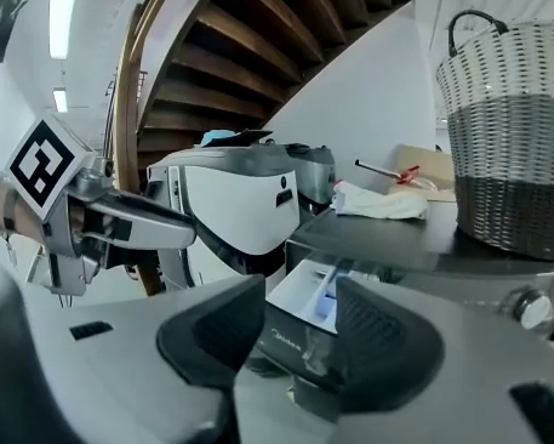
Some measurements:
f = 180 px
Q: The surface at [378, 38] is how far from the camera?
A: Close to 96.0 centimeters.
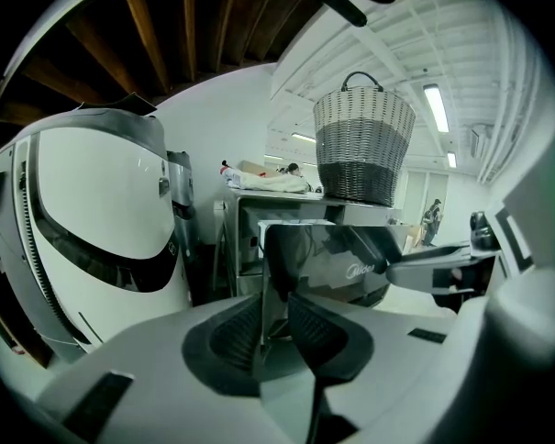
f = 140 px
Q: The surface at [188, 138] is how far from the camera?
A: Close to 115.2 centimeters.
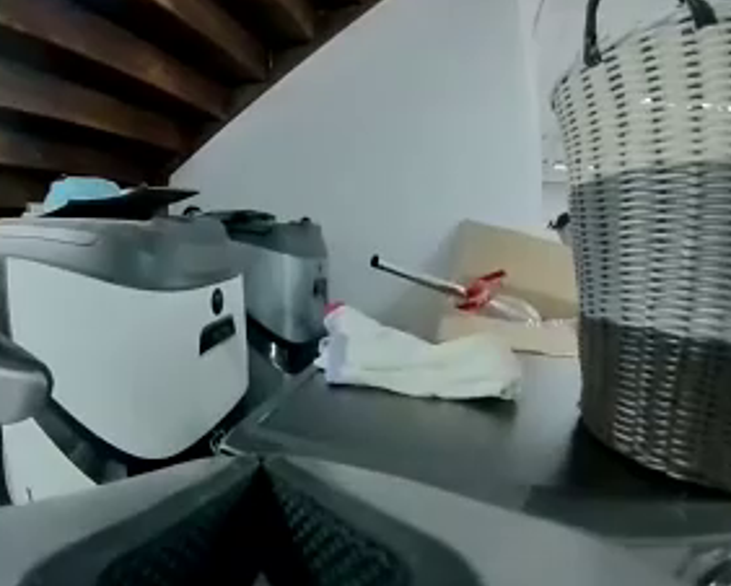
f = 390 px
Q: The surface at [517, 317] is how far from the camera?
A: Close to 113.3 centimeters.
